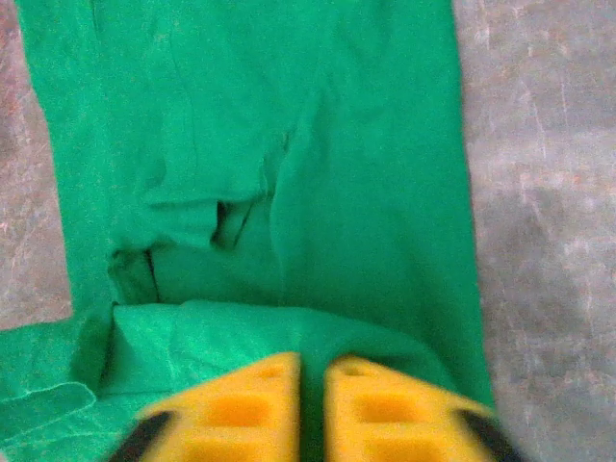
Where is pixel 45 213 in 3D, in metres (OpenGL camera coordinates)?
(-0.210, 0.012, -0.294)

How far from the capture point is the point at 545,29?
13.7 cm

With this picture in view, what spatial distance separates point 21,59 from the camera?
30.3 centimetres

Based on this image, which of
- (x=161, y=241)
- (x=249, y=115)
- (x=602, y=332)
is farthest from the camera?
(x=161, y=241)

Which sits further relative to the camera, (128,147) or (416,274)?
(128,147)

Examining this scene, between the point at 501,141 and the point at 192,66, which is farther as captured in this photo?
the point at 192,66

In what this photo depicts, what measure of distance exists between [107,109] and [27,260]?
0.16 metres

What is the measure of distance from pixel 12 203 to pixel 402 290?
0.34m

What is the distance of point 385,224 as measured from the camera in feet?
0.53

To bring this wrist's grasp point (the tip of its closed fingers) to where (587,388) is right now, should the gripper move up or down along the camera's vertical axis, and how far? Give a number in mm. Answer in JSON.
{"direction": "down", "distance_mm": 23}

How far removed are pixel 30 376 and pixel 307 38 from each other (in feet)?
0.67

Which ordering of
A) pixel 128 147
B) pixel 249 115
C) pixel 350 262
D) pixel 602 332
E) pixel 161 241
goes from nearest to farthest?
pixel 602 332, pixel 350 262, pixel 249 115, pixel 161 241, pixel 128 147

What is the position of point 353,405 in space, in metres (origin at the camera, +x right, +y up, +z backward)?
(0.007, -0.031, -0.065)

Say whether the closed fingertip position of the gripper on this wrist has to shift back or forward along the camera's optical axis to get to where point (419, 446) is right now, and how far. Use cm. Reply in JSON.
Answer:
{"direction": "back", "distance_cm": 3.6}

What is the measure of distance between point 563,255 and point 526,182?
0.03 meters

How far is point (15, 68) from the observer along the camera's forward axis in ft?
1.01

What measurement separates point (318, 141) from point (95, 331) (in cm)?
14.2

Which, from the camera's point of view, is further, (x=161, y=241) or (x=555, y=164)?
(x=161, y=241)

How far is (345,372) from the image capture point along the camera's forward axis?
0.257 ft

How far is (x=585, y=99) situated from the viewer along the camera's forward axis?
0.432 feet

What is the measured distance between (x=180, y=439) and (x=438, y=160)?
0.13m

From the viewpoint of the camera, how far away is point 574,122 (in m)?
0.13

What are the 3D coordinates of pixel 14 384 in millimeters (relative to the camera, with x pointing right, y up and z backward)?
(-140, -74, -175)

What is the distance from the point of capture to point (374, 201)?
165 millimetres

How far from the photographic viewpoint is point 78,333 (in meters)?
0.18

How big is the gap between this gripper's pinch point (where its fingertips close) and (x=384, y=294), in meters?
0.08

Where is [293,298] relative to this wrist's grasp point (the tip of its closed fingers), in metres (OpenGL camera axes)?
(-0.009, 0.001, -0.086)
